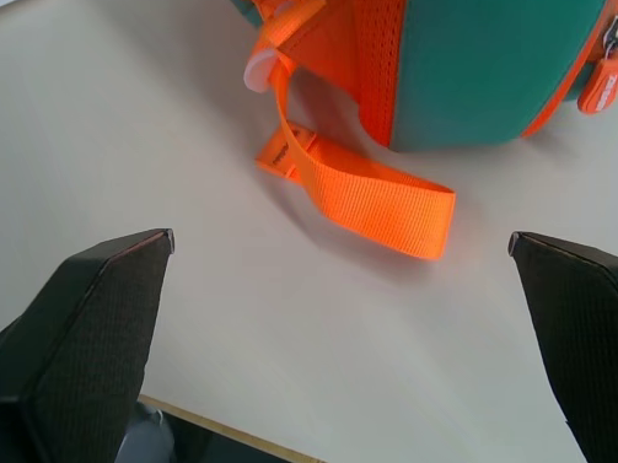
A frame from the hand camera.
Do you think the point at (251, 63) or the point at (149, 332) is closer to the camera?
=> point at (149, 332)
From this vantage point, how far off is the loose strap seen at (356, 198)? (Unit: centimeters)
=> 17.1
